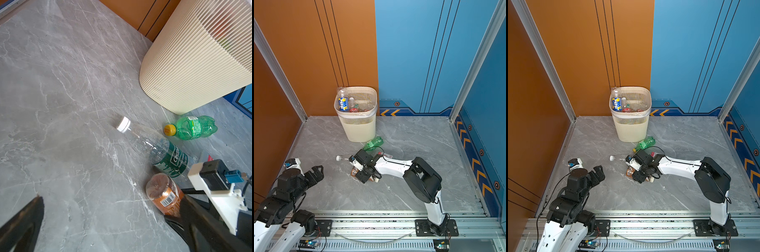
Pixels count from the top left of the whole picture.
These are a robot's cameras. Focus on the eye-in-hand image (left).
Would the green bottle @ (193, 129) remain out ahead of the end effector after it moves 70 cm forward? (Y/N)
N
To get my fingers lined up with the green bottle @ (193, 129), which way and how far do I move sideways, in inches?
8.8 in right.
